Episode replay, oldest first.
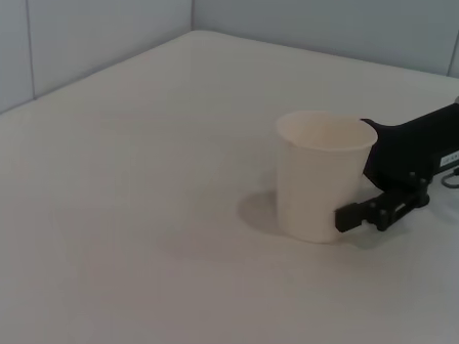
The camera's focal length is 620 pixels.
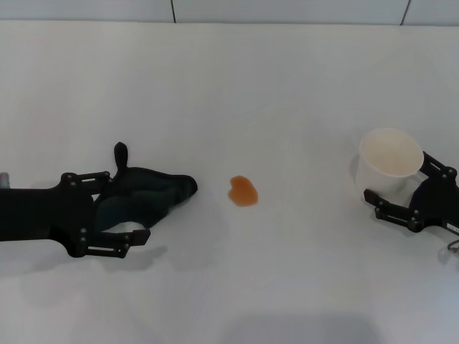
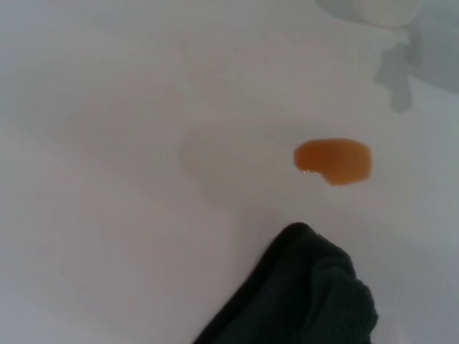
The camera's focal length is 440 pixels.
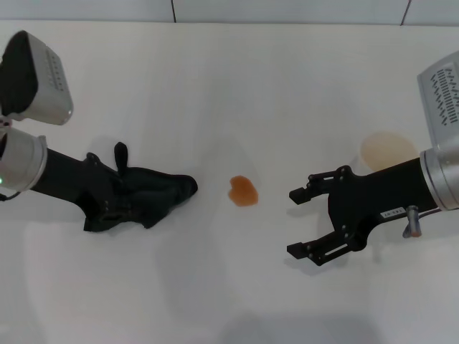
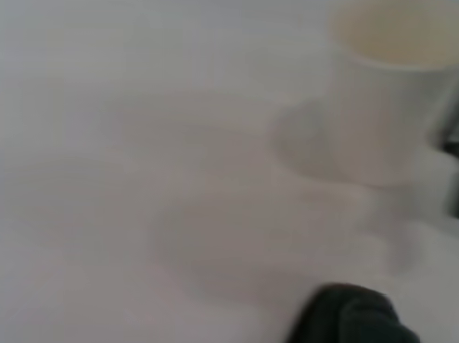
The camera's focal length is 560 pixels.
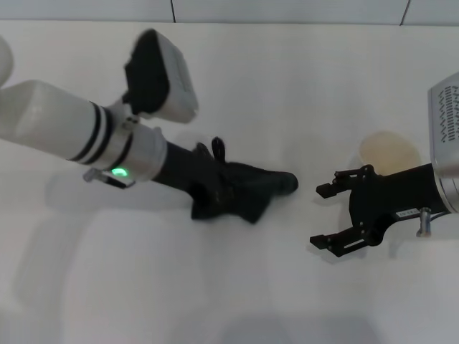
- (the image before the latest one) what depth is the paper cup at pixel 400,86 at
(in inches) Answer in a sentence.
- The camera sees the paper cup at pixel 400,86 at a depth of 9.2 inches.
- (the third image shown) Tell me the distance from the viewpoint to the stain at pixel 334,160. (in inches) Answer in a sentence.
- From the lens, the stain at pixel 334,160 is about 10.8 inches away.
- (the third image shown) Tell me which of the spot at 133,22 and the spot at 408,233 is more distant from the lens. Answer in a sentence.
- Of the two, the spot at 133,22 and the spot at 408,233, the farther is the spot at 133,22.
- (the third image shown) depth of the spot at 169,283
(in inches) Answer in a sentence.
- The distance between the lens and the spot at 169,283 is 8.8 inches.
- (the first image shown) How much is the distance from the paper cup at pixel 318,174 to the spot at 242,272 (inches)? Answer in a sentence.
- Measured in 3D, the distance from the paper cup at pixel 318,174 to the spot at 242,272 is 3.3 inches.
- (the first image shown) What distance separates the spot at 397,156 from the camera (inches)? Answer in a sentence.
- From where the picture was taken, the spot at 397,156 is about 17.6 inches away.
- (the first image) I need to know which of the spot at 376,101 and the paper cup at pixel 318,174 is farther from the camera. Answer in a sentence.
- Of the spot at 376,101 and the paper cup at pixel 318,174, the one with the larger depth is the spot at 376,101.
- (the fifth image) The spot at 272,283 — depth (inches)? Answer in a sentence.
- The camera sees the spot at 272,283 at a depth of 9.9 inches.
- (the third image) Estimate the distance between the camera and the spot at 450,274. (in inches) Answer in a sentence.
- The range from the camera to the spot at 450,274 is 9.2 inches.
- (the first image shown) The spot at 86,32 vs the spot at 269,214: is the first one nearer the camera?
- No
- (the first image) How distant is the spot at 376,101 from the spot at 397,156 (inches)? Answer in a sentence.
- Between the spot at 397,156 and the spot at 376,101, the distance is 12.3 inches.
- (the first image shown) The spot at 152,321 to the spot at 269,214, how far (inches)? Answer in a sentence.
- The direct distance between the spot at 152,321 and the spot at 269,214 works out to 6.2 inches.
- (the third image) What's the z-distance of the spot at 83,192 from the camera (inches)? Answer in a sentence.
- The spot at 83,192 sits 9.9 inches from the camera.
